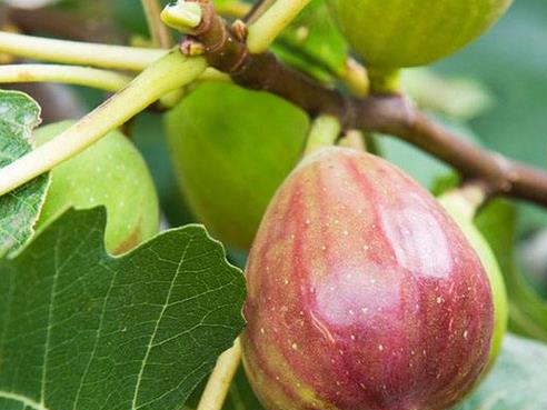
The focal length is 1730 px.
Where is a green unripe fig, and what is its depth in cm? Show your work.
Position in the image: (488, 265)
Endpoints: (455, 193), (493, 365)
Span in pixels = sqrt((493 - 455)^2 + (365 - 193)^2) = 176 px
Real span ≈ 3.4 cm
Distance from the camera = focal length * real span / span in pixels = 1730 * 3.4 / 176 = 33.4 cm
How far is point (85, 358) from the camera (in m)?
0.30
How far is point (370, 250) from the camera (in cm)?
30.4
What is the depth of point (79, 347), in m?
0.30
